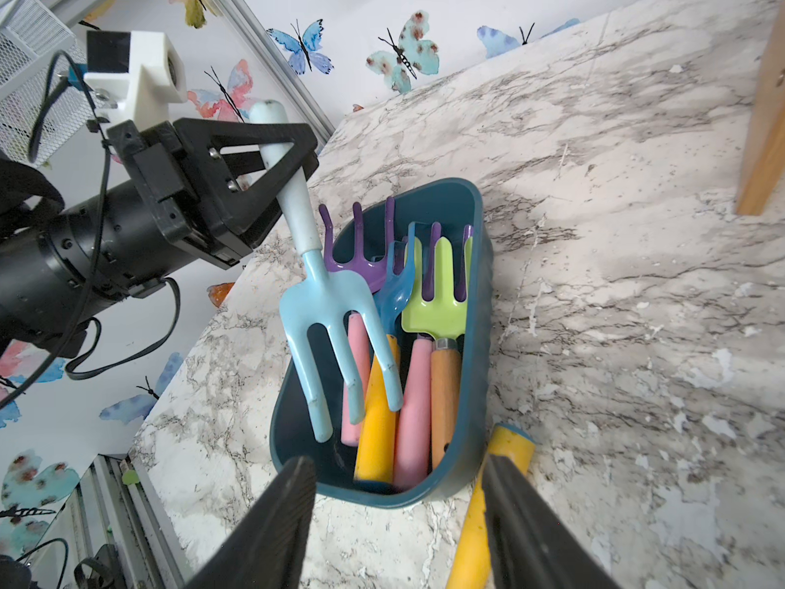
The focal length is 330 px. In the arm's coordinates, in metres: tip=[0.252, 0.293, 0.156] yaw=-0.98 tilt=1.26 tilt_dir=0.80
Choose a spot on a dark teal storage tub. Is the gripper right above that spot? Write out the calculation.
Dark teal storage tub: at (446, 201)
Going straight down, the gripper lands at: (527, 547)
Error right in the image: about 0.006 m, ignoring height (the point only appears left of the landing spot because of the viewpoint)
Error up in the image: about 0.230 m
Image right, in the arm's axes = (cos(yaw), sin(yaw)) = (cos(-0.98), sin(-0.98)) = (0.557, -0.830)
Image up, in the arm's axes = (-sin(yaw), cos(yaw)) = (0.830, 0.557)
Move = error right * image right + error up * image up = 0.006 * (0.557, -0.830) + 0.230 * (0.830, 0.557) = (0.194, 0.123) m
Target = tip + move = (0.252, 0.293) + (0.194, 0.123) = (0.446, 0.416) m
Length of the move = sqrt(0.194^2 + 0.123^2) = 0.230 m
Lined up (within 0.02 m)? 0.230 >= 0.02, so no
